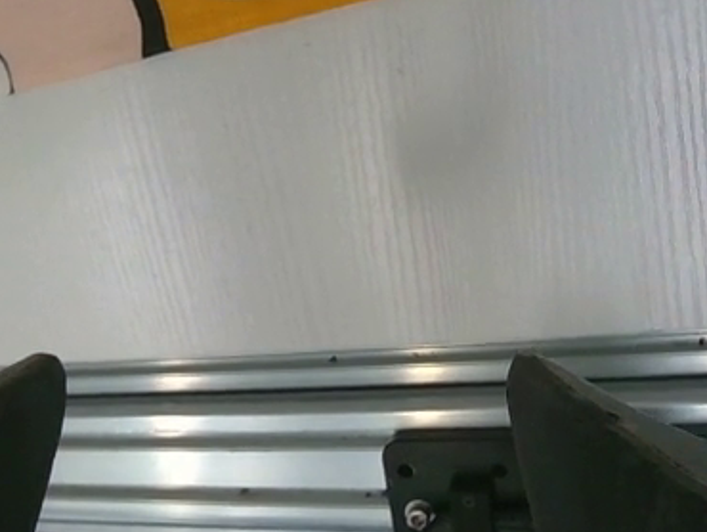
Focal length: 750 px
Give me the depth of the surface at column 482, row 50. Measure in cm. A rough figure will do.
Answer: 28 cm
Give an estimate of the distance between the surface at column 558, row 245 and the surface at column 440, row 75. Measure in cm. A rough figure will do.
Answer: 8 cm
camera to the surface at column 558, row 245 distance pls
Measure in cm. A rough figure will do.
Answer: 30 cm
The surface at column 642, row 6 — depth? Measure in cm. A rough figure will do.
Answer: 27 cm
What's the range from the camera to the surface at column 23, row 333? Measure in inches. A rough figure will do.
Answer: 15 in
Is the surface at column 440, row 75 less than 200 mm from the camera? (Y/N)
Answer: N
